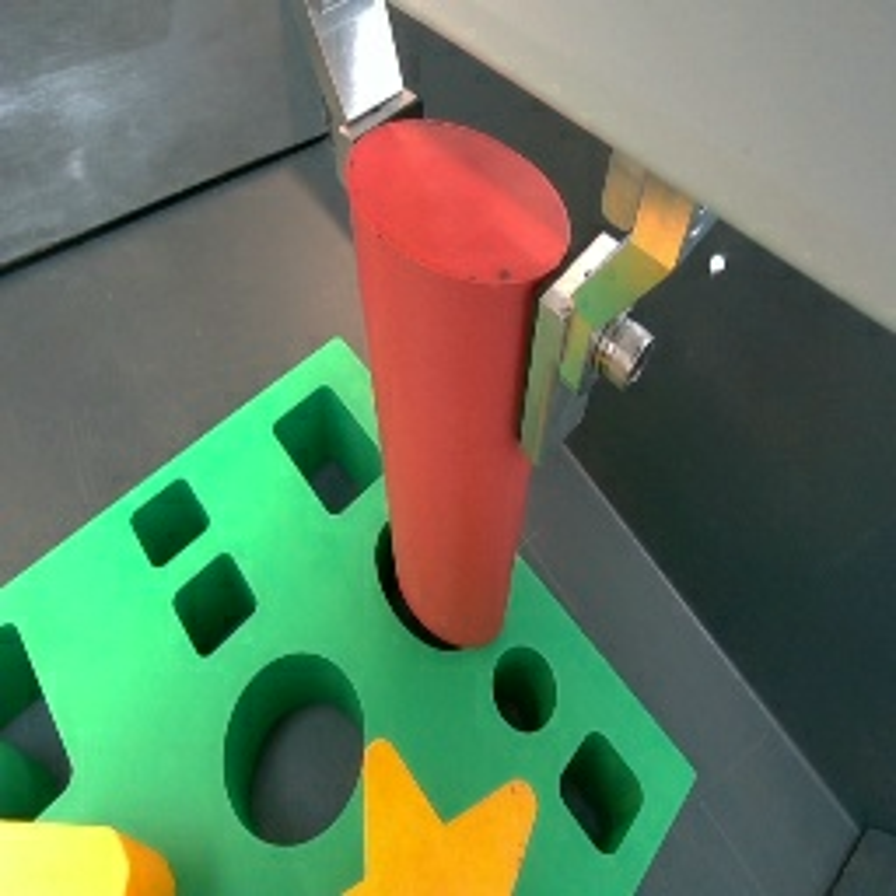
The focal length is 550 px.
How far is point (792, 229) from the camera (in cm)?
6.5
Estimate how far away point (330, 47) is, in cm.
12.8
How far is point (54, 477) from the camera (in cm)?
30.4
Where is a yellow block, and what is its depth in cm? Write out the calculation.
Pixel: (411, 852)
Edge pixels: (365, 818), (528, 839)
Size in the image = sqrt((528 - 365)^2 + (839 - 818)^2) = 164 px
Actual size ≈ 3.2 cm
Distance = focal length * actual size / size in the image = 550 * 3.2 / 164 = 10.7 cm
